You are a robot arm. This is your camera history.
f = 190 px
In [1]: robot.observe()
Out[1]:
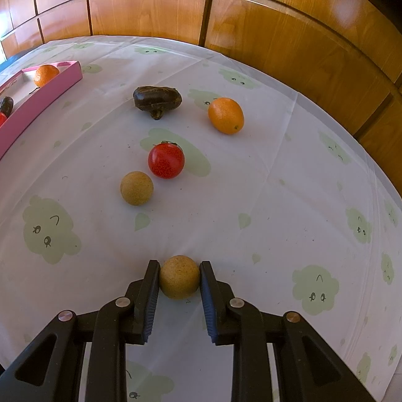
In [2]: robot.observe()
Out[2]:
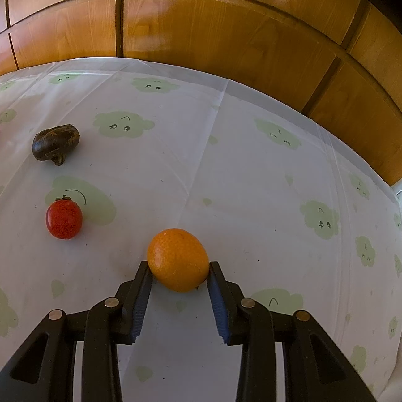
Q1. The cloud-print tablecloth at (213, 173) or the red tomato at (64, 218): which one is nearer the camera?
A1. the red tomato

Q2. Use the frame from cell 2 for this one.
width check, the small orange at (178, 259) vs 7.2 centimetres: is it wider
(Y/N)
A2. N

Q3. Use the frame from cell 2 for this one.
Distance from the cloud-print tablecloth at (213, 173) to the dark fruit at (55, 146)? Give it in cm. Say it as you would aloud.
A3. fourteen centimetres

